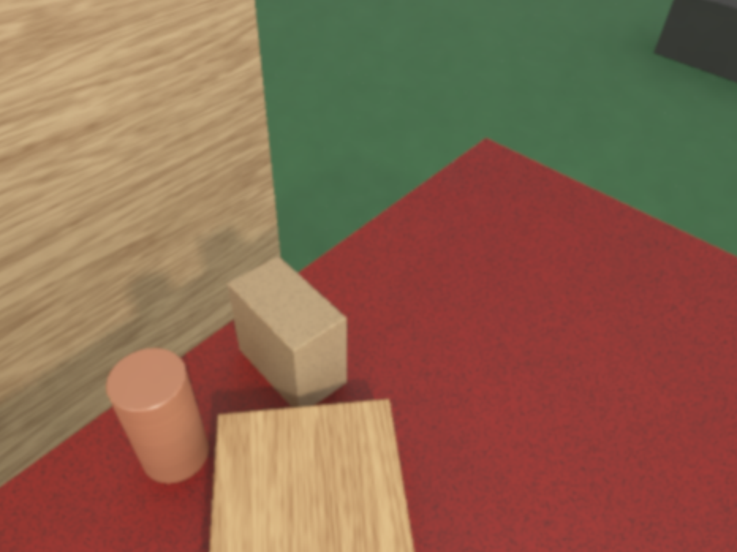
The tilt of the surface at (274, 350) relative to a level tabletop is 90 deg.
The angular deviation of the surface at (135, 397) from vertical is 90 deg.
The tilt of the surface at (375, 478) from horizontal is 0 deg.
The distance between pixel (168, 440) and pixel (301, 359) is 80 millimetres.
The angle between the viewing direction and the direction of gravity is 44 deg.
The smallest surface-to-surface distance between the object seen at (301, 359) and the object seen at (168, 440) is 51 millimetres.
